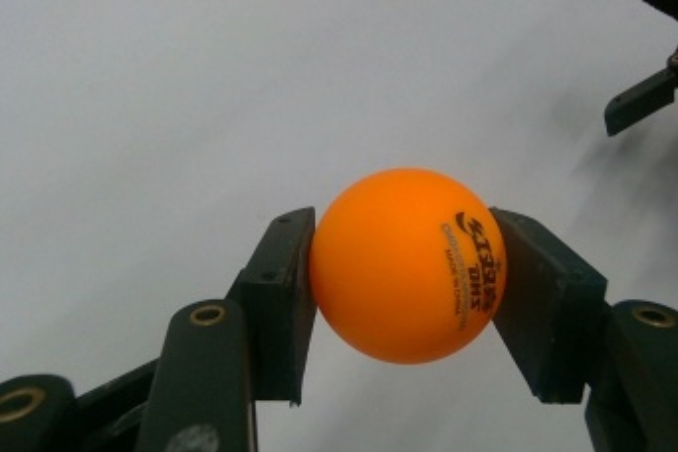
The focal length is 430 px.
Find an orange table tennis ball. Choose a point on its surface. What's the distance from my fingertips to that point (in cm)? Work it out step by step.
Where the fingertips would meet: at (395, 245), depth ≈ 11.2 cm
Orange table tennis ball: at (407, 250), depth ≈ 8.2 cm
Ahead = object depth − fingertip depth = 8.2 − 11.2 = -3.0 cm
Right of the fingertips ≈ 0.0 cm
Down from the fingertips ≈ 0.0 cm
Distance = √(ahead² + right² + down²) = √((-3.0)² + 0.0² + 0.0²) = 3.0 cm
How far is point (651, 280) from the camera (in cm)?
24.4
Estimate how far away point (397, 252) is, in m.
0.08
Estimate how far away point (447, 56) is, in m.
0.30
